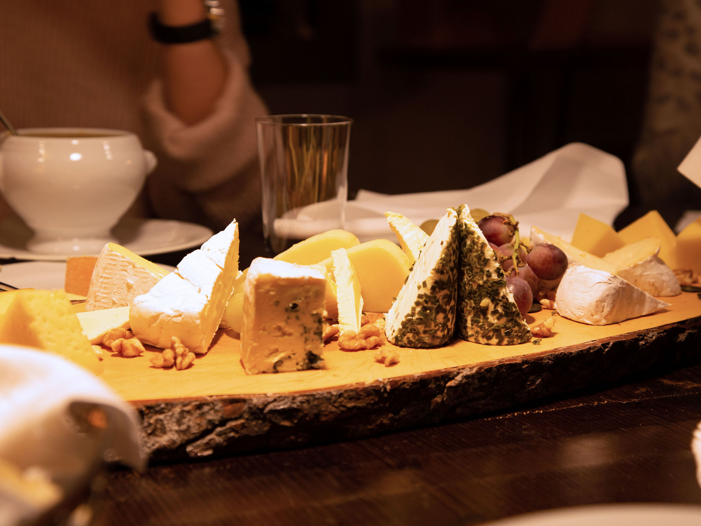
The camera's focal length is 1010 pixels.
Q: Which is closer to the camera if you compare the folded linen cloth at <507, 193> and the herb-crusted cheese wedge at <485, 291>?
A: The herb-crusted cheese wedge.
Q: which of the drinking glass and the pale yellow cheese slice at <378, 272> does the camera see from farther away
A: The drinking glass.
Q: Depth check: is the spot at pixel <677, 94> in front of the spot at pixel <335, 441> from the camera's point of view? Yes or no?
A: No.
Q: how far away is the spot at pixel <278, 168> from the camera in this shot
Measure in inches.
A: Approximately 31.6 inches.
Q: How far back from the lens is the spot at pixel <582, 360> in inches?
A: Approximately 24.4 inches.
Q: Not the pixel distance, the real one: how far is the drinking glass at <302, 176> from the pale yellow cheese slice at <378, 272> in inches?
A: Approximately 6.3 inches.
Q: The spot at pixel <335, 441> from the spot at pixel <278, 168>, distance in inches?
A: Approximately 11.7 inches.
